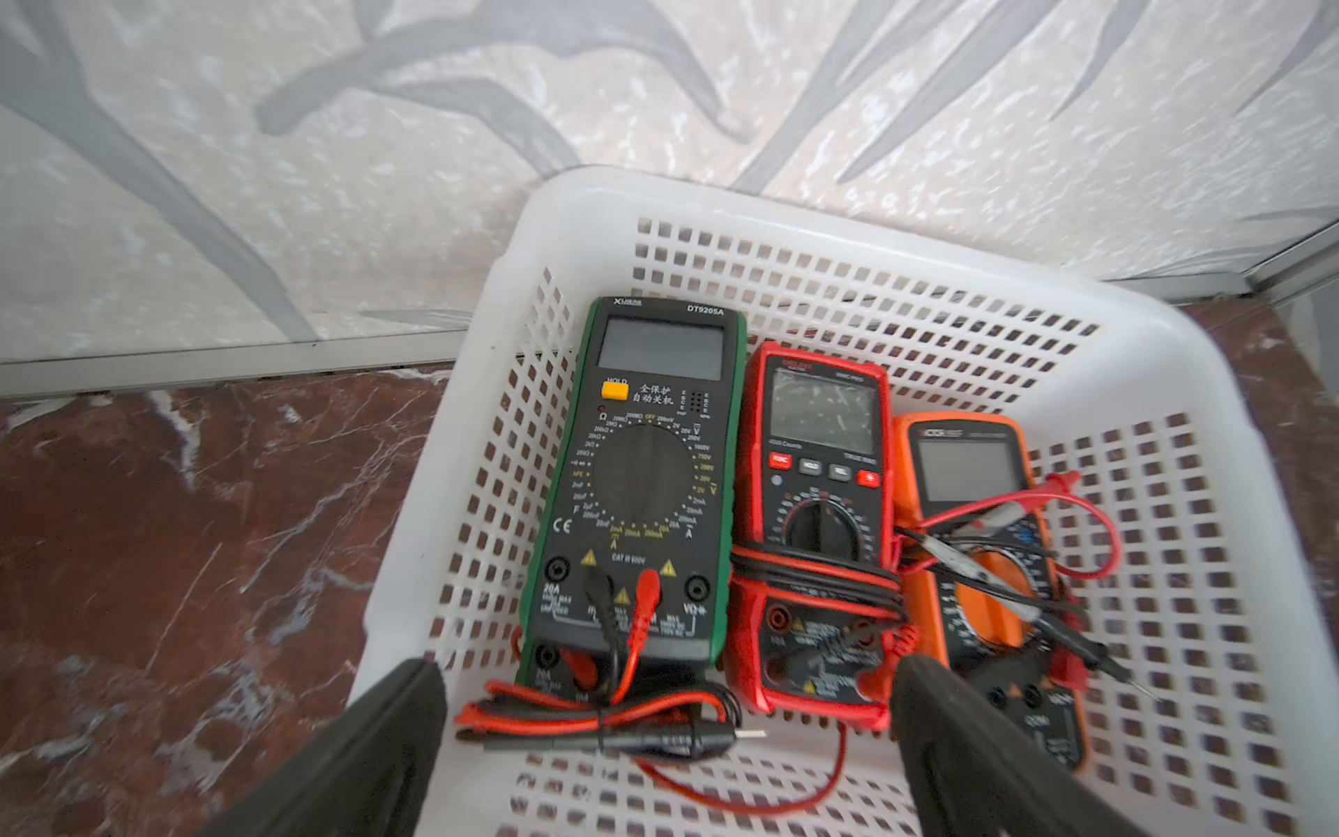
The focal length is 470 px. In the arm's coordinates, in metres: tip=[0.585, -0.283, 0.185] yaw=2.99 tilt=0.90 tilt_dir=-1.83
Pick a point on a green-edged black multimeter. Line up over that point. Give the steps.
Green-edged black multimeter: at (645, 478)
Spot straight below the gripper: (640, 665)
Error right in the picture ≈ 0.002 m
Error up in the picture ≈ 0.068 m
Picture right, in the arm's axes = (cos(yaw), sin(yaw)) = (cos(2.99), sin(2.99)) = (-0.989, 0.151)
Picture up, in the arm's axes = (-sin(yaw), cos(yaw)) = (-0.151, -0.989)
Move = error right × picture right + error up × picture up = 0.002 × (-0.989, 0.151) + 0.068 × (-0.151, -0.989) = (-0.012, -0.067) m
New position = tip + move = (0.585, -0.283) + (-0.012, -0.067) = (0.573, -0.350) m
Length of the move = √((-0.012)² + (-0.067)²) = 0.068 m
Already lined up (within 0.02 m)? 0.068 ≥ 0.02, so no
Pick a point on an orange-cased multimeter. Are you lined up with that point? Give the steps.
Orange-cased multimeter: at (992, 551)
Spot straight below the gripper: (640, 665)
Error right in the picture ≈ 0.185 m
Error up in the picture ≈ 0.045 m
Picture right, in the arm's axes = (cos(yaw), sin(yaw)) = (cos(2.99), sin(2.99)) = (-0.989, 0.151)
Picture up, in the arm's axes = (-sin(yaw), cos(yaw)) = (-0.151, -0.989)
Move = error right × picture right + error up × picture up = 0.185 × (-0.989, 0.151) + 0.045 × (-0.151, -0.989) = (-0.190, -0.017) m
New position = tip + move = (0.585, -0.283) + (-0.190, -0.017) = (0.395, -0.300) m
Length of the move = √((-0.190)² + (-0.017)²) = 0.191 m
Lined up (within 0.02 m)? 0.191 ≥ 0.02, so no
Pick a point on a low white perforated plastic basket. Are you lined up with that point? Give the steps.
Low white perforated plastic basket: at (653, 196)
Spot straight below the gripper: (640, 665)
Error right in the picture ≈ 0.002 m
Error up in the picture ≈ 0.192 m
Picture right, in the arm's axes = (cos(yaw), sin(yaw)) = (cos(2.99), sin(2.99)) = (-0.989, 0.151)
Picture up, in the arm's axes = (-sin(yaw), cos(yaw)) = (-0.151, -0.989)
Move = error right × picture right + error up × picture up = 0.002 × (-0.989, 0.151) + 0.192 × (-0.151, -0.989) = (-0.031, -0.190) m
New position = tip + move = (0.585, -0.283) + (-0.031, -0.190) = (0.554, -0.473) m
Length of the move = √((-0.031)² + (-0.190)²) = 0.193 m
Lined up (within 0.02 m)? 0.193 ≥ 0.02, so no
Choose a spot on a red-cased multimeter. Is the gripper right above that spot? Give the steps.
Red-cased multimeter: at (819, 506)
Spot straight below the gripper: (640, 665)
Error right in the picture ≈ 0.088 m
Error up in the picture ≈ 0.063 m
Picture right, in the arm's axes = (cos(yaw), sin(yaw)) = (cos(2.99), sin(2.99)) = (-0.989, 0.151)
Picture up, in the arm's axes = (-sin(yaw), cos(yaw)) = (-0.151, -0.989)
Move = error right × picture right + error up × picture up = 0.088 × (-0.989, 0.151) + 0.063 × (-0.151, -0.989) = (-0.097, -0.049) m
New position = tip + move = (0.585, -0.283) + (-0.097, -0.049) = (0.488, -0.332) m
Length of the move = √((-0.097)² + (-0.049)²) = 0.109 m
Lined up (within 0.02 m)? 0.109 ≥ 0.02, so no
